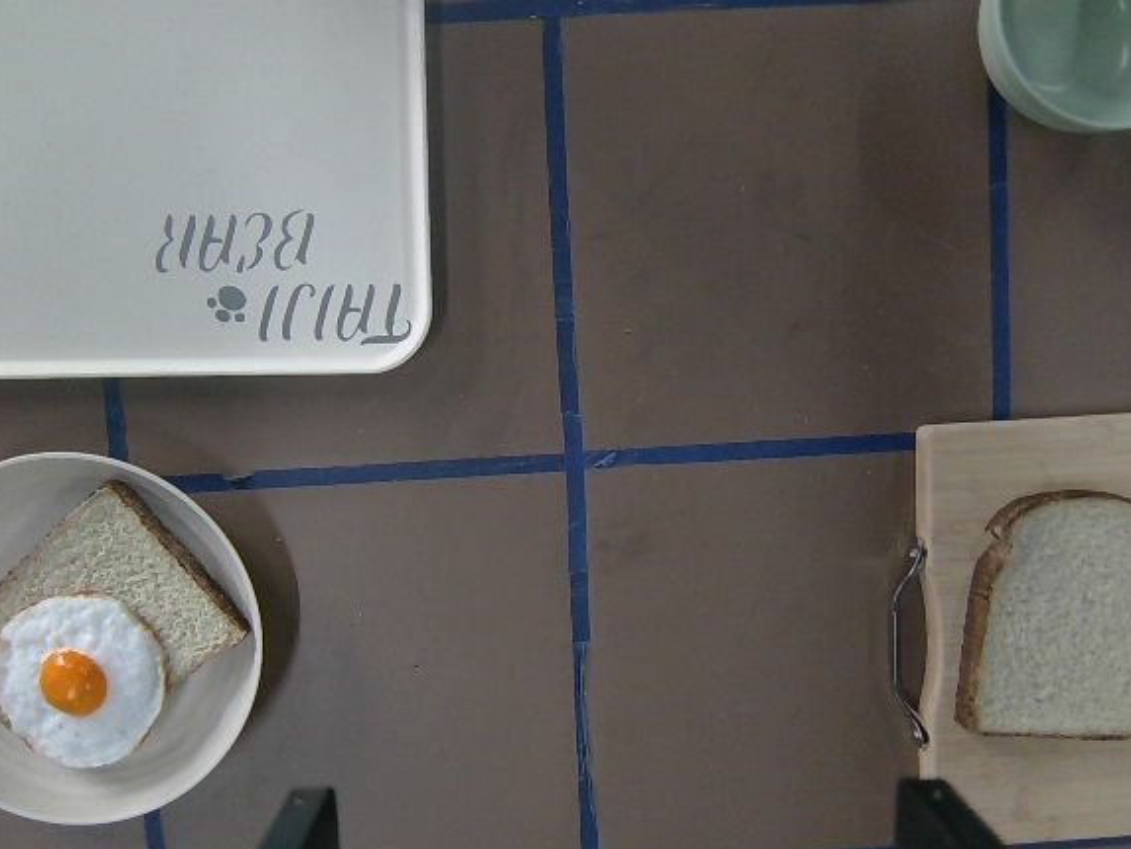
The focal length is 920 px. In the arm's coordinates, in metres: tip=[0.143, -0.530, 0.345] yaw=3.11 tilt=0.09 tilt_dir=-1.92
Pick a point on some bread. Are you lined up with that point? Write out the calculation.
Bread: at (1072, 583)
Where the gripper would land: (549, 564)
Error right in the picture ≈ 0.278 m
Error up in the picture ≈ -0.013 m
Picture right, in the arm's axes = (cos(yaw), sin(yaw)) = (cos(3.11), sin(3.11)) = (-1.000, 0.032)
Picture up, in the arm's axes = (-sin(yaw), cos(yaw)) = (-0.032, -1.000)
Move = error right × picture right + error up × picture up = 0.278 × (-1.000, 0.032) + (-0.013) × (-0.032, -1.000) = (-0.278, 0.022) m
New position = tip + move = (0.143, -0.530) + (-0.278, 0.022) = (-0.135, -0.508) m
Distance to move = √((-0.278)² + 0.022²) = 0.279 m
Lined up (within 0.02 m)? 0.279 ≥ 0.02, so no
